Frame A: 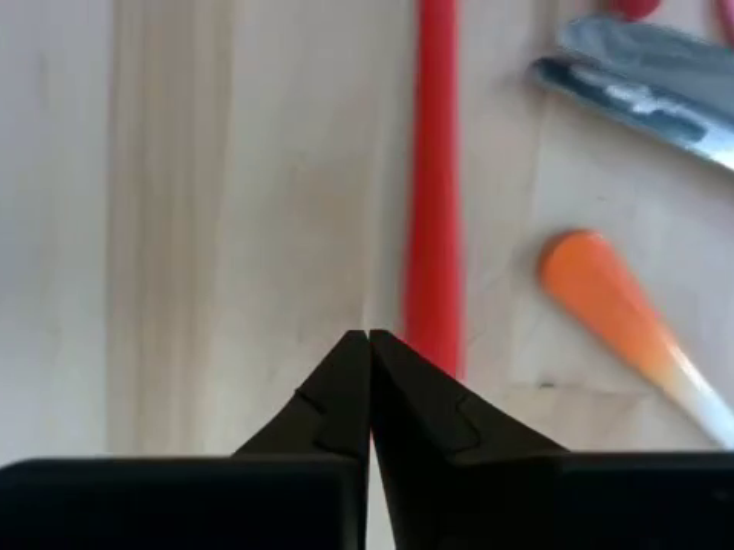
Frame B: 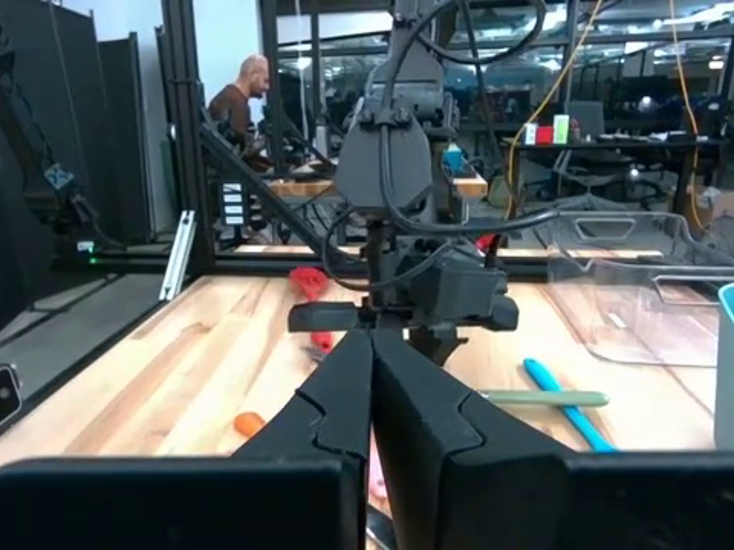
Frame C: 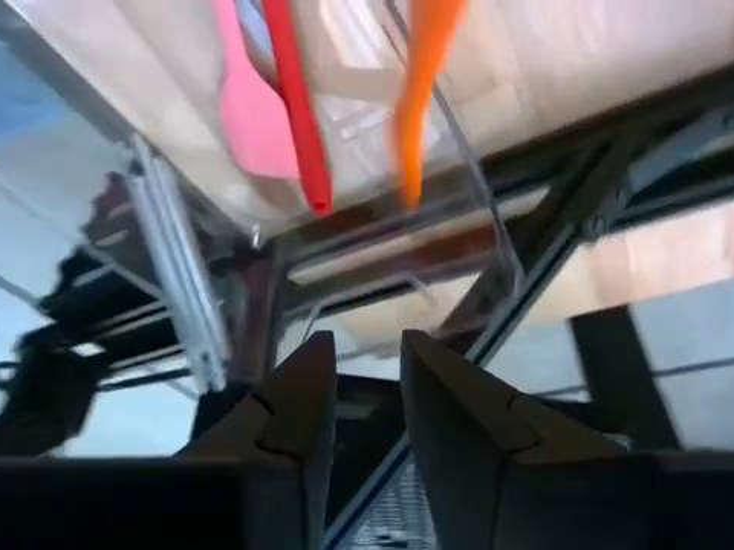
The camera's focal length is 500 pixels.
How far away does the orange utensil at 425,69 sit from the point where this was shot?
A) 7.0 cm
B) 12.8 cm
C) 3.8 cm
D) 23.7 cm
D

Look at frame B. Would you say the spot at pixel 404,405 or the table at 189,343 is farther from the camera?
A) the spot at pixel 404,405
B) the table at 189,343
B

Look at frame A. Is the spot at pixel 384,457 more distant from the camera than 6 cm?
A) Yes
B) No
A

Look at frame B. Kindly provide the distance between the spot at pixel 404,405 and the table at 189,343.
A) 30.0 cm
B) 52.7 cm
B

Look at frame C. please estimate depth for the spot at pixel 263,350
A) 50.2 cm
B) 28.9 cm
B

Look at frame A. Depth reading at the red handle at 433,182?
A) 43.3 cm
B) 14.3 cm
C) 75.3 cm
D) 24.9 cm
B

